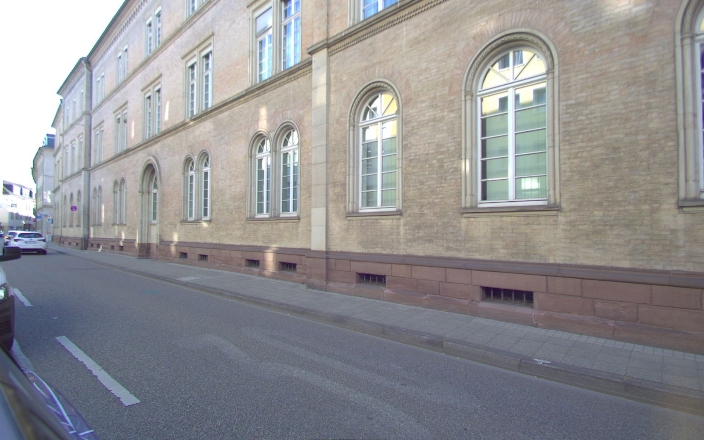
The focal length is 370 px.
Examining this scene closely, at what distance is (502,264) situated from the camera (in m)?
5.98

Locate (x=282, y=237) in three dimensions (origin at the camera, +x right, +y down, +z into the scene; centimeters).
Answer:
(-187, 52, 1064)

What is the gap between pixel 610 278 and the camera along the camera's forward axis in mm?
4927

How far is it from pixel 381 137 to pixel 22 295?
28.7 ft

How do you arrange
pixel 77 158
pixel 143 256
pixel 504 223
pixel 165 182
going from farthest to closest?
pixel 77 158, pixel 143 256, pixel 165 182, pixel 504 223

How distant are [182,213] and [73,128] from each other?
75.6 ft

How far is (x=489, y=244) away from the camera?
20.2 ft

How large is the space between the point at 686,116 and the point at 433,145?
3.52 m

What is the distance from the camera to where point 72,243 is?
29689mm

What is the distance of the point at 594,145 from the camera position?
16.8 feet

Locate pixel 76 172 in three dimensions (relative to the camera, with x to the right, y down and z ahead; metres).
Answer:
(-22.01, -3.70, 29.77)

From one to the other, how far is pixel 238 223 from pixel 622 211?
34.5ft

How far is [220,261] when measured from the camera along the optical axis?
43.0 ft

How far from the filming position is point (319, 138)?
9.08 metres

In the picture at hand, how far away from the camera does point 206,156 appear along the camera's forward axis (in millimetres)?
14682

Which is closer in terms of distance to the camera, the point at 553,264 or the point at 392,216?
the point at 553,264

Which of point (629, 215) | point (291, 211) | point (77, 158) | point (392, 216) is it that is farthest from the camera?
point (77, 158)

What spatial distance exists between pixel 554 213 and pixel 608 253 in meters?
0.86

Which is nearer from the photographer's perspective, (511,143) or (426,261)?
(511,143)

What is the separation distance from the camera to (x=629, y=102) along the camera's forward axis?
16.1 ft

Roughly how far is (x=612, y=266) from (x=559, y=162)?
158 cm

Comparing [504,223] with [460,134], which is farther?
[460,134]

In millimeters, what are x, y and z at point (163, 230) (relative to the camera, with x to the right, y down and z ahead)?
(-8613, 541, 17183)
